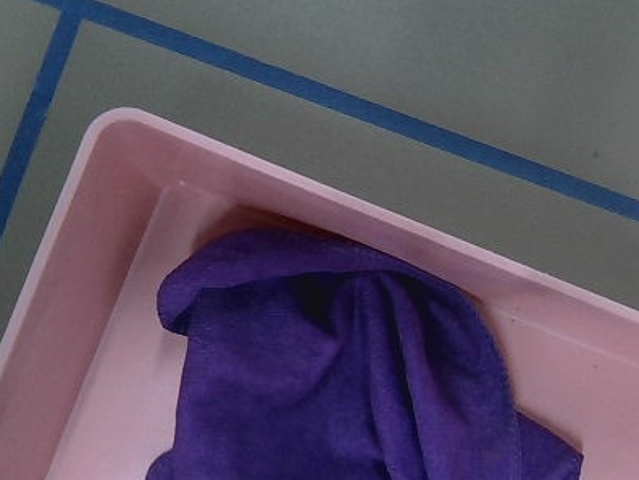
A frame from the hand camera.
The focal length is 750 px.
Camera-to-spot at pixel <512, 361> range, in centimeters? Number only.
36.1
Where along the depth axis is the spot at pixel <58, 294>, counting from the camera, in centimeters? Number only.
27.5
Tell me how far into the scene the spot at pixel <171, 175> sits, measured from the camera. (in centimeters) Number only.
34.2
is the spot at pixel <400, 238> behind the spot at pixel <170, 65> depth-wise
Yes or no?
no
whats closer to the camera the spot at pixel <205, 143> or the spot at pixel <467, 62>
spot at pixel <205, 143>
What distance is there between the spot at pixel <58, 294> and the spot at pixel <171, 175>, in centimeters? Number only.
8.7
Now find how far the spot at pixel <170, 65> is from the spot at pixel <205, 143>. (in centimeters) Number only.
12.2
